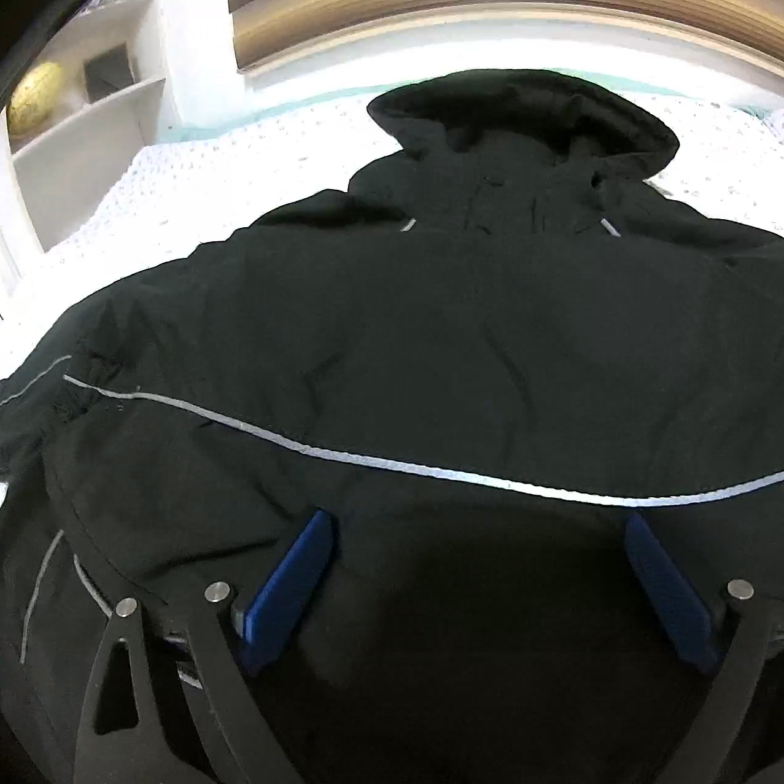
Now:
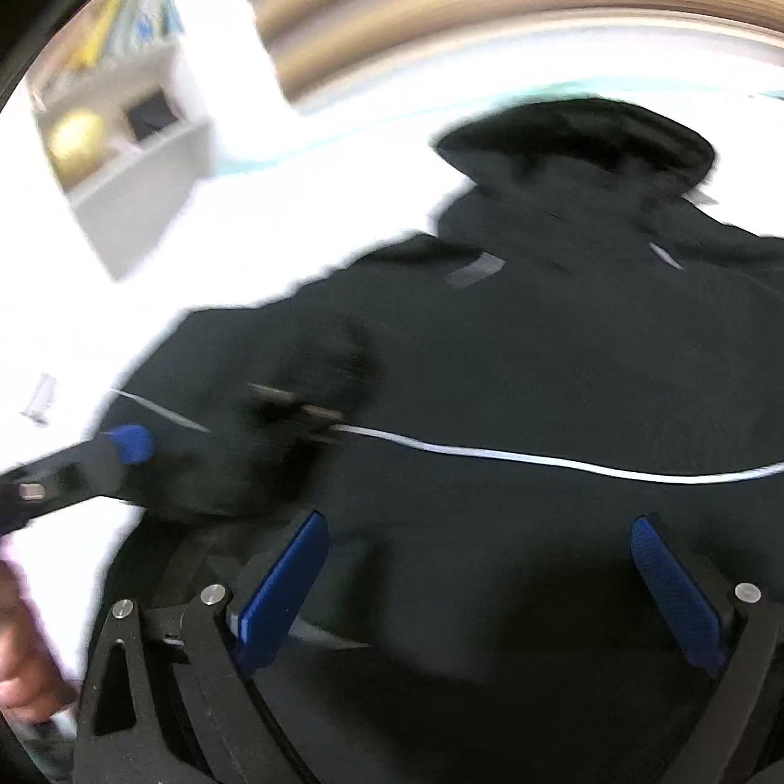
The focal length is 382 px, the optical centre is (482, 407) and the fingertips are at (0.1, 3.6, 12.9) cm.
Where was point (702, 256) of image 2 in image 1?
[657, 236]
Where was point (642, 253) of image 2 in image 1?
[590, 228]
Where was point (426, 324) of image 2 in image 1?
[332, 288]
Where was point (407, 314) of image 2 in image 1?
[312, 277]
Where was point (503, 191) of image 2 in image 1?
[438, 157]
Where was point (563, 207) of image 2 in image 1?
[504, 178]
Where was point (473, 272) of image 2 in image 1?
[395, 237]
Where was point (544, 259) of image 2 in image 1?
[478, 227]
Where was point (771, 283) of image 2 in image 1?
[736, 269]
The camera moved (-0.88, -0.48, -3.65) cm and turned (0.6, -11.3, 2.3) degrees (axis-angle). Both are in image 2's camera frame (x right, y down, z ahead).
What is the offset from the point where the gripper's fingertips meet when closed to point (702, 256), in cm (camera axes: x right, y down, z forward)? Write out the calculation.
In image 1: (657, 236)
Lens distortion: too large to triangulate
Estimated depth: about 21.7 cm
Right of the camera: about 15.2 cm
Down from the camera: about -10.5 cm
From the fingertips = (right, down, depth) - fingertips = (15.2, -10.5, 21.7) - (0.1, 3.6, 12.9) = (15.1, -14.1, 8.8) cm
Is that point where the fingertips would close? no
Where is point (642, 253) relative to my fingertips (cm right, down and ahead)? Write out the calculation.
In image 1: (590, 228)
Lens distortion: noticeable, but triangulation still works here
Without the rotation = (590, 228) rotated by (-0.6, 11.3, -2.3) degrees = (668, 213)
Shift in y = 213 - 253 = -40 px
Pixels from centre = 213 - 407 = -194 px
Depth = (focal length * move down - pixels from centre * move ahead) / shift = (382 * (-0.48) - (-194) * (-3.65)) / (-40) = (-183.36 - 708.1) / (-40) = -891.46 / (-40) = 22.3 cm
Right of the camera: about 10.6 cm
Down from the camera: about -10.3 cm
From the fingertips = (right, down, depth) - fingertips = (10.6, -10.3, 22.3) - (0.1, 3.6, 12.9) = (10.5, -13.9, 9.4) cm
Is that point where the fingertips would close? no
